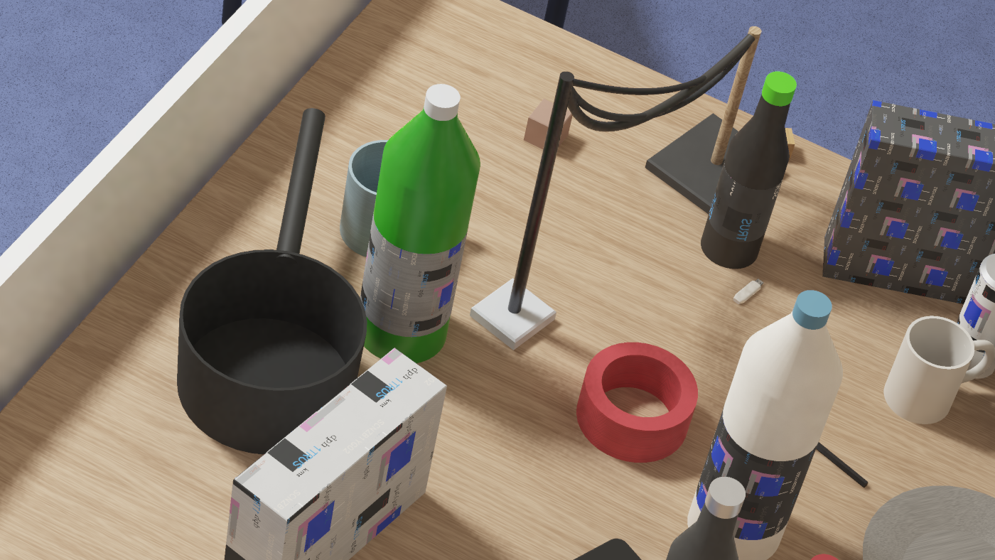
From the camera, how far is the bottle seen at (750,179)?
Approximately 2.44 metres
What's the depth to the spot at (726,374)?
Approximately 2.44 metres
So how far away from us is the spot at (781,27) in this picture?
Approximately 4.03 metres
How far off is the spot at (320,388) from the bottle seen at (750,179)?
Approximately 0.49 metres
